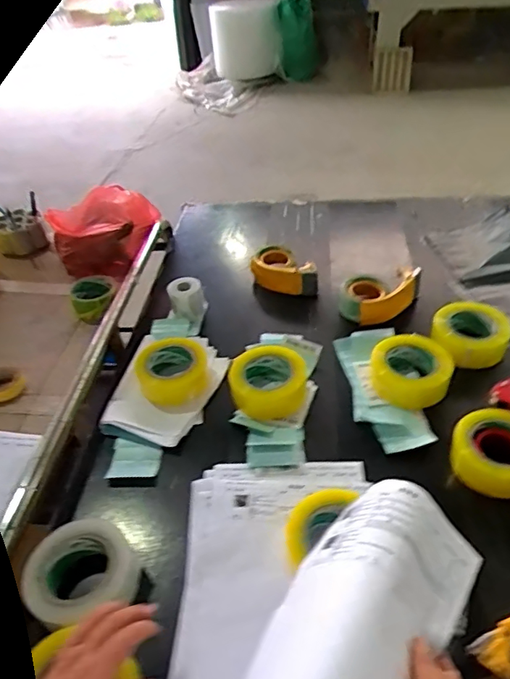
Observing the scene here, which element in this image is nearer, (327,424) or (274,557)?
(274,557)

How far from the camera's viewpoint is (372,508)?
561mm

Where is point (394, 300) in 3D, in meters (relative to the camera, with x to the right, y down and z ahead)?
(0.274, -0.078, 1.019)

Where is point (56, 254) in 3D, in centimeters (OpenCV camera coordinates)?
(-42.2, -18.1, 110.1)

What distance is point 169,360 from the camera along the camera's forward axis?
0.934 meters

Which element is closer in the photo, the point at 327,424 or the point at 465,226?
the point at 327,424

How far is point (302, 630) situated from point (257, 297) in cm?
74.2

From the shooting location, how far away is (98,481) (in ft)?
2.521

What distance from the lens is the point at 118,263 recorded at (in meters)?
1.130

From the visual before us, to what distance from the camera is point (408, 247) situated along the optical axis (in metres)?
1.230

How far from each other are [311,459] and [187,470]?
189 millimetres

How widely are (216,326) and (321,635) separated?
718mm

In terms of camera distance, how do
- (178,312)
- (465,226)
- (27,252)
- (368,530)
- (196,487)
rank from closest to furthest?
1. (368,530)
2. (196,487)
3. (178,312)
4. (27,252)
5. (465,226)

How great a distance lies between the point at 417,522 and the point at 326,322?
54.5 centimetres

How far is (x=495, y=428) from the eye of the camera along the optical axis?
2.531ft

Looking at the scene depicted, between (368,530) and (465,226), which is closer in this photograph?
(368,530)

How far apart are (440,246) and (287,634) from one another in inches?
38.87

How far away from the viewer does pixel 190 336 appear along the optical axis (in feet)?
3.323

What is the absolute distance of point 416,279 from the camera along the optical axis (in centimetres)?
104.1

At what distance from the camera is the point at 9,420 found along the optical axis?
80.7 cm

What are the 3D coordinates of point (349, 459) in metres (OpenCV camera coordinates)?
(0.146, 0.185, 0.801)

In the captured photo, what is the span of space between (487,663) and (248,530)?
311 millimetres

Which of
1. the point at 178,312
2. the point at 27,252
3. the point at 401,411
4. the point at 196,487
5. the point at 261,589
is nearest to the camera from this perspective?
the point at 261,589
